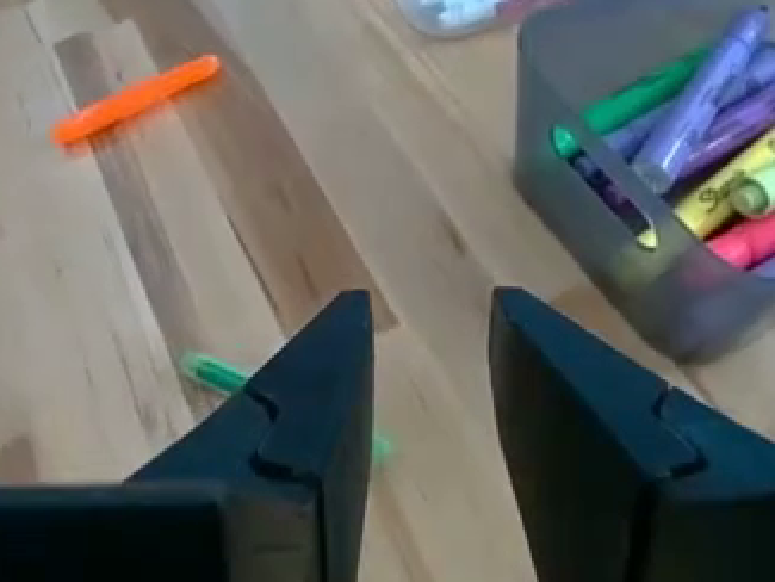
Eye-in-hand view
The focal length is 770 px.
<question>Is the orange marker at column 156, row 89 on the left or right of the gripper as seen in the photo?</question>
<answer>left</answer>
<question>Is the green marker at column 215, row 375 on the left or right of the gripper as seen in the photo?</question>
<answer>left</answer>
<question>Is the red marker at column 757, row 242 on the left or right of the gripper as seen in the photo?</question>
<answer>right</answer>
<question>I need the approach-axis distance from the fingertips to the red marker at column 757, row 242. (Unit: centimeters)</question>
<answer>18.6 cm</answer>
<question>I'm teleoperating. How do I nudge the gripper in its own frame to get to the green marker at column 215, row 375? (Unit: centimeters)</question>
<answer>left: 6.8 cm, down: 11.4 cm, forward: 15.4 cm</answer>
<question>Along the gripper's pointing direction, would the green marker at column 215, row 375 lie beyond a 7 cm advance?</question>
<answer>yep</answer>
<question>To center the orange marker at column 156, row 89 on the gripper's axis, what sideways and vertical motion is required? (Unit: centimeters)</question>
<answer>left: 11.6 cm, down: 3.4 cm</answer>
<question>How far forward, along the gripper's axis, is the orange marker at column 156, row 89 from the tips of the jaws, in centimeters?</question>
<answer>28.3 cm</answer>
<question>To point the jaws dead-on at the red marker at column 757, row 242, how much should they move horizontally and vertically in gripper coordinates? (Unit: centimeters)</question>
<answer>right: 14.6 cm, down: 7.3 cm</answer>
